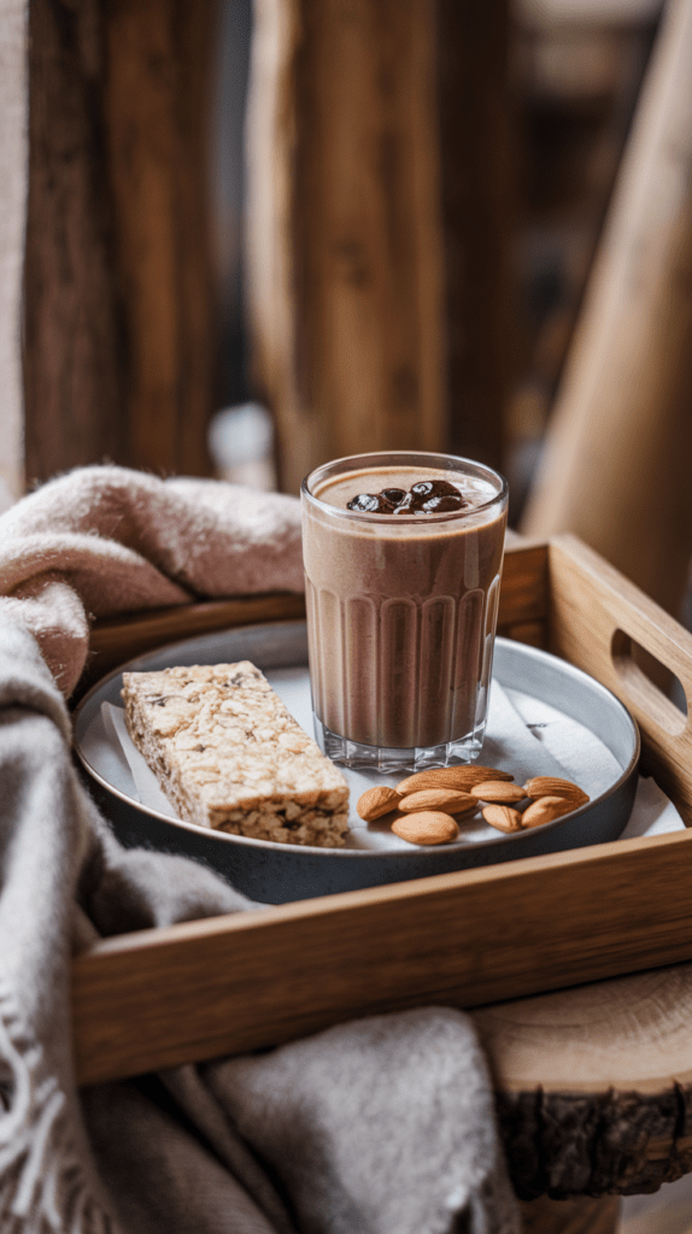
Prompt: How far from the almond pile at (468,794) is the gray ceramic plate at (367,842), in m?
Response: Best guess: 0.045 metres.

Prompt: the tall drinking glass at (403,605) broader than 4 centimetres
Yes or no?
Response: Yes

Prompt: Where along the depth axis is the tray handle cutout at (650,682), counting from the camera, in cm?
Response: Roughly 64.8 centimetres from the viewpoint.

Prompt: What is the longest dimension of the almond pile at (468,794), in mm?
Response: It comes to about 88 millimetres.

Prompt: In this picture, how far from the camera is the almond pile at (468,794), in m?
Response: About 0.575 metres.

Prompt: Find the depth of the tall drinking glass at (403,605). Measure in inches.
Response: I'd say 23.0 inches.

